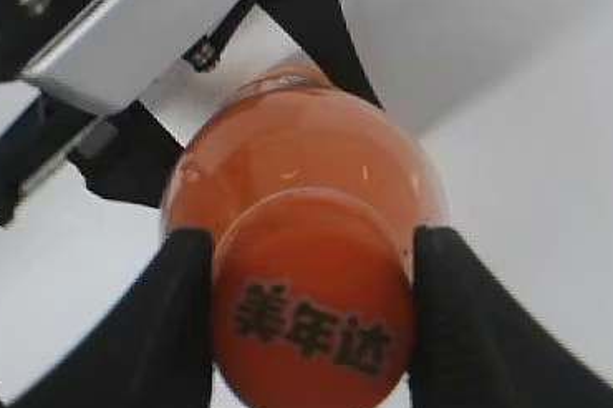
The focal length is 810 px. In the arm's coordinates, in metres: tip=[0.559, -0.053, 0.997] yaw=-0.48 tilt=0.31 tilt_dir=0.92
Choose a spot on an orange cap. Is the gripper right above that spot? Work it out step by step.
Orange cap: at (313, 325)
Going straight down, the gripper lands at: (315, 292)
Gap right in the image: about -0.001 m
Gap up in the image: about -0.002 m
Image right, in the arm's axes = (cos(yaw), sin(yaw)) = (cos(-0.48), sin(-0.48)) = (0.887, -0.462)
Image up, in the arm's axes = (-sin(yaw), cos(yaw)) = (0.462, 0.887)
Move = gap right * image right + gap up * image up = -0.001 * (0.887, -0.462) + (-0.002) * (0.462, 0.887) = (-0.002, -0.001) m
Target = tip + move = (0.559, -0.053) + (-0.002, -0.001) = (0.557, -0.054) m
Length of the move = sqrt((-0.002)^2 + (-0.001)^2) = 0.002 m
Lined up (within 0.02 m)? 0.002 < 0.02, so yes
